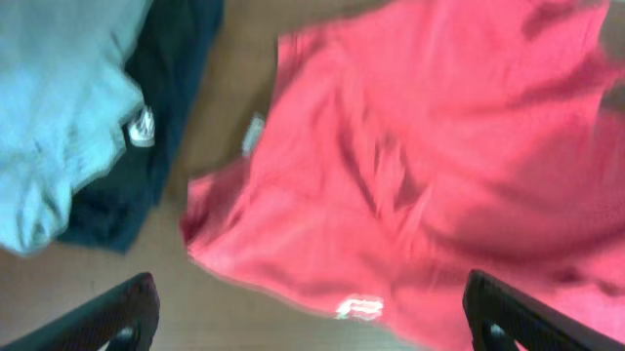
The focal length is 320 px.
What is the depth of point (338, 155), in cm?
31.4
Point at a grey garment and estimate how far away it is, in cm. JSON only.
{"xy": [70, 97], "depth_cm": 20.9}
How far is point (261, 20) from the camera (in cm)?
30.7
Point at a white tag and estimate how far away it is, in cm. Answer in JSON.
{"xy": [257, 125], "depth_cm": 30.8}
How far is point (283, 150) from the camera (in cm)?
29.8
